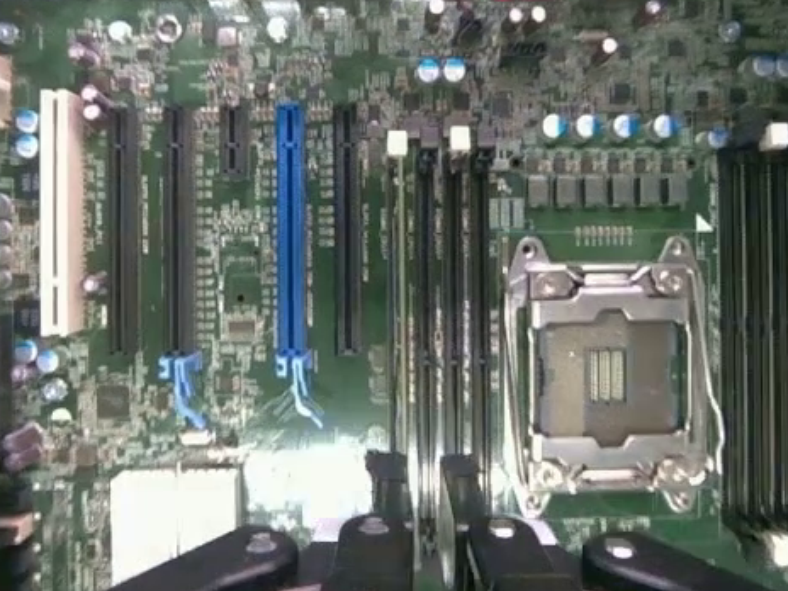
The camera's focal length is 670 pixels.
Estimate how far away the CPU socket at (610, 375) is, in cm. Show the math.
Physical size ≈ 8.3 cm
Endpoints: (607, 264), (615, 490)
Size in pixels = √((615 − 607)² + (490 − 264)²) = 226 px
Depth = focal length × physical size / size in pixels = 670 × 8.3 / 226 = 24.6 cm
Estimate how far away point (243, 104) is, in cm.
24.7
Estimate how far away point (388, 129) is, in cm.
24.8
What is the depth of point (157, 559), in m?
0.237
